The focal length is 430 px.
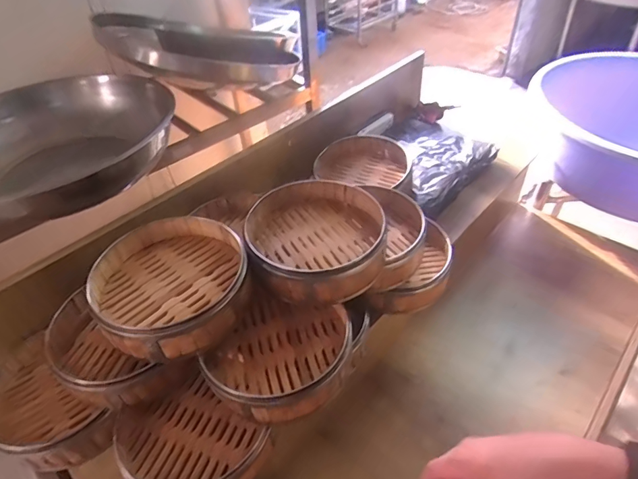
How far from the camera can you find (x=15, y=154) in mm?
815

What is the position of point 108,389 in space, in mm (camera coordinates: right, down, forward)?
(-269, 192, 553)

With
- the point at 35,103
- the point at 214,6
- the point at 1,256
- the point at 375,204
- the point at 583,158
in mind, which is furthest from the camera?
the point at 214,6

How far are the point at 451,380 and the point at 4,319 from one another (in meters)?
0.837

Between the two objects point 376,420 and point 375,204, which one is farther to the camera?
point 376,420

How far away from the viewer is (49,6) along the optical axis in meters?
1.036

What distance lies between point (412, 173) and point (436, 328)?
365 millimetres

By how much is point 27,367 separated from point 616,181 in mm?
1240

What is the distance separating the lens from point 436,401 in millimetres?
885

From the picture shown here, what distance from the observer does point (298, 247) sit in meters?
0.662

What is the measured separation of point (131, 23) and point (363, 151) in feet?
2.348

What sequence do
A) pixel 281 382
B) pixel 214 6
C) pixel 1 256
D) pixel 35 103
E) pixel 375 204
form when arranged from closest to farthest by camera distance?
1. pixel 281 382
2. pixel 375 204
3. pixel 35 103
4. pixel 1 256
5. pixel 214 6

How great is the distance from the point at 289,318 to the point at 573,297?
0.783 metres

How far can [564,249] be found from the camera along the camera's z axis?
1.177 metres

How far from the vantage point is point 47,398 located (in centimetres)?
64.9

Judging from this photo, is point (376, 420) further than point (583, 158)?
No

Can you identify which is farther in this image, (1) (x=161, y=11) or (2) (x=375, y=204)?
(1) (x=161, y=11)

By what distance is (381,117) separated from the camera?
1245 mm

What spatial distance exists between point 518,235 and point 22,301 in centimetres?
117.8

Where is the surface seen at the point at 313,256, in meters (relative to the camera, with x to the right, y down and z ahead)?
(-0.008, 0.026, 0.645)

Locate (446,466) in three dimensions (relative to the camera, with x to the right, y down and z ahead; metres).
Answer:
(0.139, 0.246, 0.468)

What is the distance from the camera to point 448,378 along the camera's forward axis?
0.919 meters

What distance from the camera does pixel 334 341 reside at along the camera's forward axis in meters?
0.617
